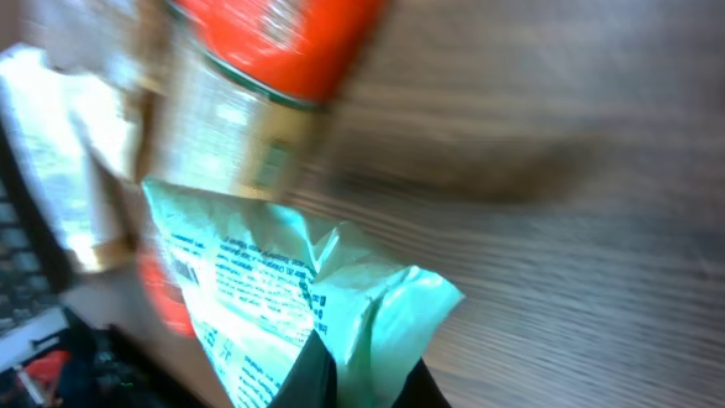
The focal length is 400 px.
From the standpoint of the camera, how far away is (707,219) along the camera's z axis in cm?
11.1

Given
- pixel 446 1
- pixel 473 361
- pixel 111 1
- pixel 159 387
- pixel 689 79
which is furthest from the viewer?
pixel 159 387

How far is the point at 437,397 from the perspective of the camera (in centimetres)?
6.1

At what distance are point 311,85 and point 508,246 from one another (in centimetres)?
9.6

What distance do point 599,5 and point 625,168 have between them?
0.047 meters

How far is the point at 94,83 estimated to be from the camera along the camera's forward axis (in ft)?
0.900

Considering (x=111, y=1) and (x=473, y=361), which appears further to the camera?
(x=111, y=1)

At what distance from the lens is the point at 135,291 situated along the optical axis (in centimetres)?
45.9

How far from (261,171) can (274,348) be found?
96mm

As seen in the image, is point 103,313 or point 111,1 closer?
point 111,1

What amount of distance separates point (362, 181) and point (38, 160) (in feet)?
1.158

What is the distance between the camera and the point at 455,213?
16.0 cm

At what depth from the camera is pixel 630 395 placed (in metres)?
0.142

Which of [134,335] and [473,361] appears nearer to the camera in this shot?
[473,361]

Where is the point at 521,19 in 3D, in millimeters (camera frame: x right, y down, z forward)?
(49, -56, 120)

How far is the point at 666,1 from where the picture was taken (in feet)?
0.327

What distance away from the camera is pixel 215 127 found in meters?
0.172

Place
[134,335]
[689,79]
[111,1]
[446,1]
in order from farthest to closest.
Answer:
1. [134,335]
2. [111,1]
3. [446,1]
4. [689,79]

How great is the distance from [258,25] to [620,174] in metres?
0.125

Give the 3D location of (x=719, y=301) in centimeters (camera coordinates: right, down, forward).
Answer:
(10.3, 2.8, 11.6)

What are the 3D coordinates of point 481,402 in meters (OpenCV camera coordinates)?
(0.055, 0.092, 0.187)

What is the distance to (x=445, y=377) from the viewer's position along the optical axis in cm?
19.6
